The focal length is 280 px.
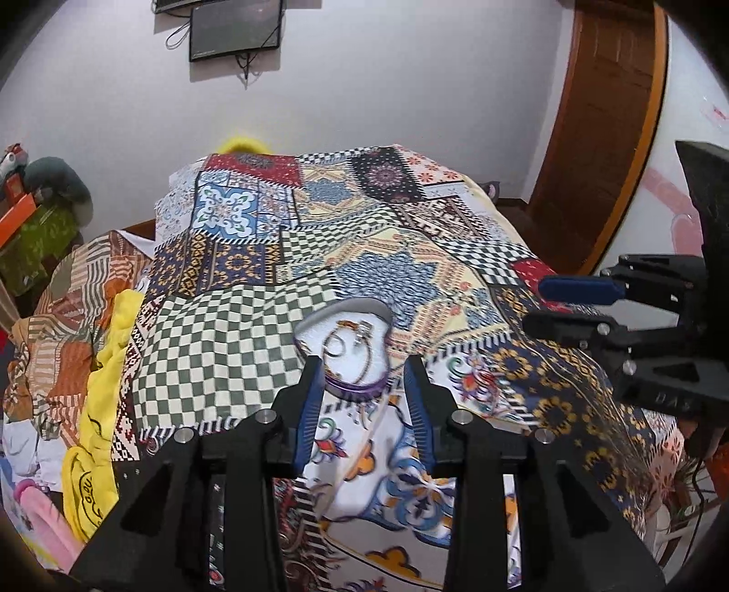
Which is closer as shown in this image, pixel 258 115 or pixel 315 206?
pixel 315 206

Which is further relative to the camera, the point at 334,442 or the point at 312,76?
the point at 312,76

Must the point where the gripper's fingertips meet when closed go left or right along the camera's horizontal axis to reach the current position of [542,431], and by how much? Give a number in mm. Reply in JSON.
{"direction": "right", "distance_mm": 53}

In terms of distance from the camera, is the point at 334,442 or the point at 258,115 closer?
the point at 334,442

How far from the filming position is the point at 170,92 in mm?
771

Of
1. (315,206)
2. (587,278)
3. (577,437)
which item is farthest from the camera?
(315,206)

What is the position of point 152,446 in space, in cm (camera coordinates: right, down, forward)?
(-21.3, 15.3, 18.6)

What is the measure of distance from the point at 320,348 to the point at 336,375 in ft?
0.105

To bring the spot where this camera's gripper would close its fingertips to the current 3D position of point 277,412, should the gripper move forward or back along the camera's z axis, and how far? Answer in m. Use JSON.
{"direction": "back", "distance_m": 0.053}

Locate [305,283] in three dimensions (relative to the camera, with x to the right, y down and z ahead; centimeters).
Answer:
(-7.8, -1.3, 35.9)

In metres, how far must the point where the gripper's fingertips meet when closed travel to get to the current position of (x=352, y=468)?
0.129

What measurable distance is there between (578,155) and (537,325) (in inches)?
81.87

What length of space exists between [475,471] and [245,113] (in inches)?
56.00

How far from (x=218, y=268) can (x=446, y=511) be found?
421 millimetres

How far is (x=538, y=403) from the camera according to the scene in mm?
205

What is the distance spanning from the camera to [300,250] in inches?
17.86

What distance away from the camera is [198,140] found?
1.004 meters

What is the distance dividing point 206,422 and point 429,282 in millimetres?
294

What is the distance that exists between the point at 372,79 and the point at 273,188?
3.309ft

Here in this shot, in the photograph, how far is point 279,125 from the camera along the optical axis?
1122 mm

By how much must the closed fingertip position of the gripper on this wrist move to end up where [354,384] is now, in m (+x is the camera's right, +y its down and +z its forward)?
(-0.009, 0.045, 0.108)

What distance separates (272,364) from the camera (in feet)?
0.886

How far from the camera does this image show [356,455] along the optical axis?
208 millimetres

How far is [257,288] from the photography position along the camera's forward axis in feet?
1.169

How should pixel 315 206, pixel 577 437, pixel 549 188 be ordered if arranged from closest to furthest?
pixel 577 437 → pixel 315 206 → pixel 549 188

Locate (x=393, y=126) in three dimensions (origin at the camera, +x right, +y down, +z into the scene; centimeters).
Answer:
(15.3, -90.2, 131.8)

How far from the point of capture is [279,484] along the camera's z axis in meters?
0.179
